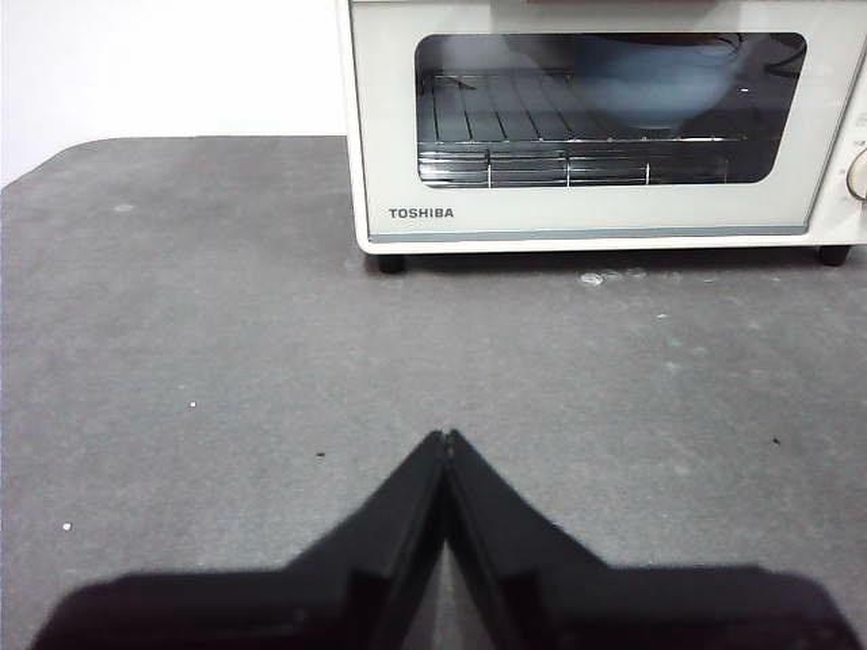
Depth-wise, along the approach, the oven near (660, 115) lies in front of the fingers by 28.6 centimeters.
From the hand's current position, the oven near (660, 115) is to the right.
